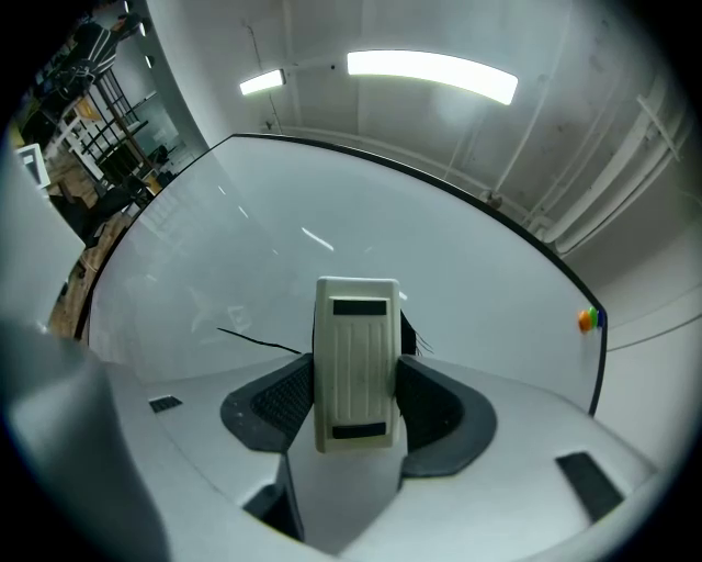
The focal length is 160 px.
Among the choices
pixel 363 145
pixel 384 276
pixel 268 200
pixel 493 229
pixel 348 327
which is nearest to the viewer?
pixel 348 327

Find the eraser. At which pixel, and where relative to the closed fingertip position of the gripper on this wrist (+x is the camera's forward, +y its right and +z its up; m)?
(358, 362), offset (-0.018, 0.010, 0.003)

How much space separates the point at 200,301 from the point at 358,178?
27.6 centimetres

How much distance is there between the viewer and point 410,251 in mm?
171

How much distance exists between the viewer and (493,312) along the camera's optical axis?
13.6 centimetres

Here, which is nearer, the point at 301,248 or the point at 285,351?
the point at 285,351

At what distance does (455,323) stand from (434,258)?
7.0cm

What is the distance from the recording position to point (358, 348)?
8.9 centimetres

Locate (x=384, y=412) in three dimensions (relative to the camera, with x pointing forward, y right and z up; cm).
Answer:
(8.6, 2.0, -8.5)

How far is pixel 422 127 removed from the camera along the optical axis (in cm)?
148.7

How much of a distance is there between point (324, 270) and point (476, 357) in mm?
167

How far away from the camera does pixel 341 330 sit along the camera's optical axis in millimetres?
88

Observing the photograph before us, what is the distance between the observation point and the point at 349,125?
2.108 metres

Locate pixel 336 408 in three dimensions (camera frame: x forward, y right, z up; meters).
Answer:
(0.084, -0.010, -0.080)

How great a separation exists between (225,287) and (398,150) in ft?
8.203

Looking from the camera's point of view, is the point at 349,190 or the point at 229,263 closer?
the point at 229,263

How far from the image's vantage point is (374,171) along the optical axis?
9.52 inches

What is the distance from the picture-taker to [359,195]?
8.48 inches
